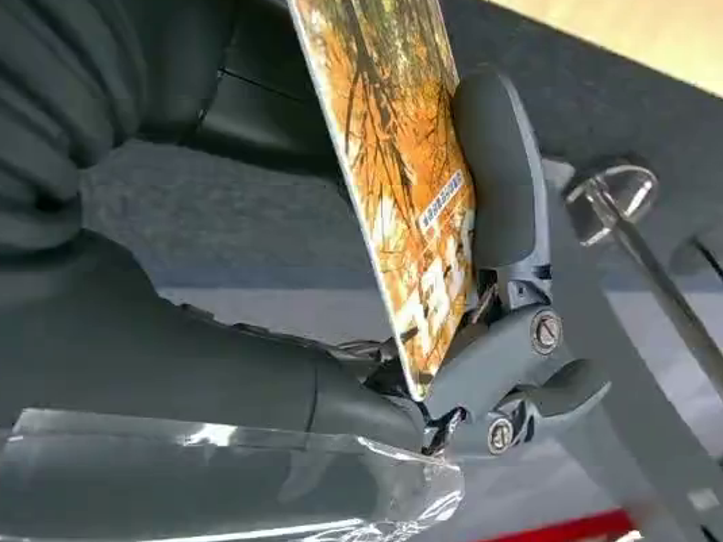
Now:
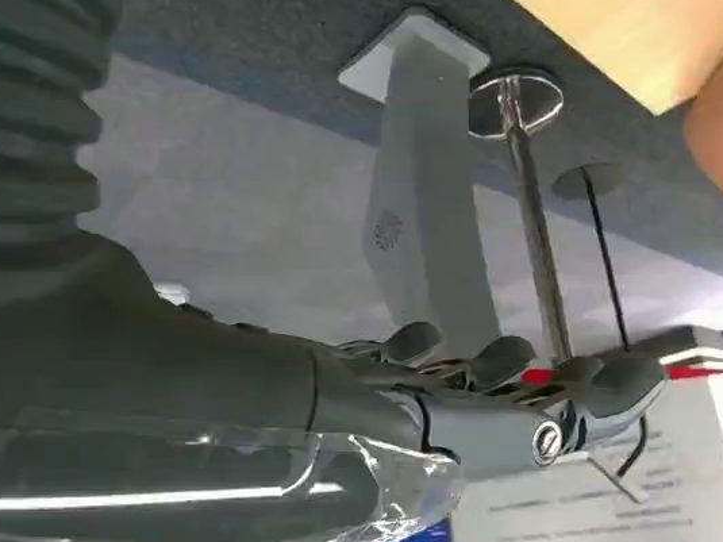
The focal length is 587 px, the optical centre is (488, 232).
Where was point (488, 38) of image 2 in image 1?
[563, 149]
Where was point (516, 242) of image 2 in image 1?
[649, 335]
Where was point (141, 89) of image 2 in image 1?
[263, 311]
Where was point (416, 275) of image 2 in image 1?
[589, 408]
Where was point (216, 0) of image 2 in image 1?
[311, 206]
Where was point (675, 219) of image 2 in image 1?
out of view
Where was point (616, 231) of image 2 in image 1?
out of view
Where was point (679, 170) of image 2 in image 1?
out of view
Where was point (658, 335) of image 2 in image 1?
out of view
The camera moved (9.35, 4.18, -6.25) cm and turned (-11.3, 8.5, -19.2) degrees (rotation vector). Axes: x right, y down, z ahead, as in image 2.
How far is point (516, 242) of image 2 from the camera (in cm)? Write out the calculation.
In image 1: (649, 335)
Lens distortion: small
With the camera's turn undone = (649, 335) rotated by (11.3, -8.5, 19.2) degrees = (536, 250)
Disparity in x = 536 - 516 = 20 px
Pixels from centre = 536 - 488 = 48 px
Depth = (focal length * move right - pixels from centre * move ahead) / disparity = (587 * 9.35 - 48 * (-6.25)) / 20 = (5488.45 - (-300)) / 20 = 5788.45 / 20 = 289.4 cm
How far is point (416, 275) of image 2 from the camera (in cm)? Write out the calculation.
In image 1: (589, 408)
Lens distortion: small
With the camera's turn undone = (589, 408) rotated by (11.3, -8.5, 19.2) degrees = (459, 296)
Disparity in x = 459 - 416 = 43 px
Pixels from centre = 459 - 488 = -29 px
Depth = (focal length * move right - pixels from centre * move ahead) / disparity = (587 * 9.35 - (-29) * (-6.25)) / 43 = (5488.45 - 181.25) / 43 = 5307.2 / 43 = 123.4 cm
